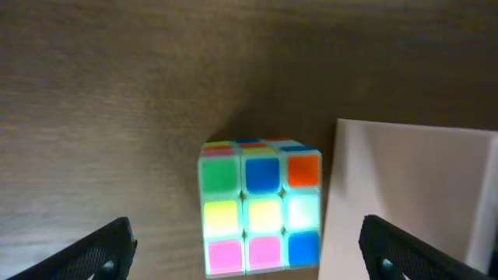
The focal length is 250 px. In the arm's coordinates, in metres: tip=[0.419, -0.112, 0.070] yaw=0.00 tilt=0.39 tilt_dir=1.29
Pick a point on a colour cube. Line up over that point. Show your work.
Colour cube: at (260, 173)
Going straight down, the gripper lands at: (242, 210)
Gap right in the image ≈ 0.008 m
Gap up in the image ≈ 0.017 m
Image right, in the arm's axes = (cos(yaw), sin(yaw)) = (cos(0.00), sin(0.00)) = (1.000, 0.000)
Image up, in the arm's axes = (-sin(yaw), cos(yaw)) = (0.000, 1.000)
Move = gap right × image right + gap up × image up = 0.008 × (1.000, 0.000) + 0.017 × (0.000, 1.000) = (0.008, 0.017) m
Goal = tip + move = (0.419, -0.112) + (0.008, 0.017) = (0.427, -0.095) m
Length of the move = √(0.008² + 0.017²) = 0.019 m
Already lined up (within 0.02 m)? 0.019 < 0.02, so yes
